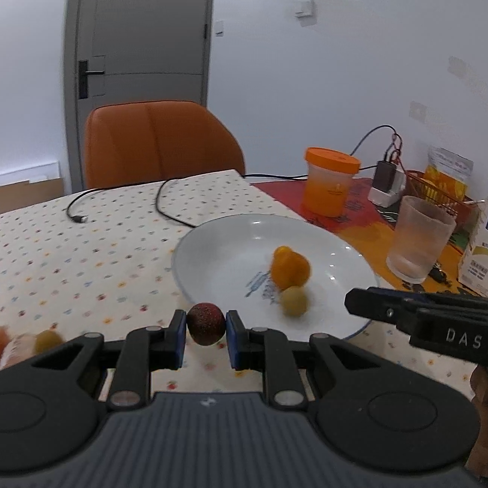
> What would you say the width of the small yellow-green fruit at (294, 301) is?
about 1.0 in
> In this image, which is closer: the dark red round fruit at (206, 324) or the white plate at (222, 240)?
the dark red round fruit
> I want the one farther from the camera, the small yellow-green fruit at (294, 301) or the orange-lidded jar at (329, 184).
the orange-lidded jar
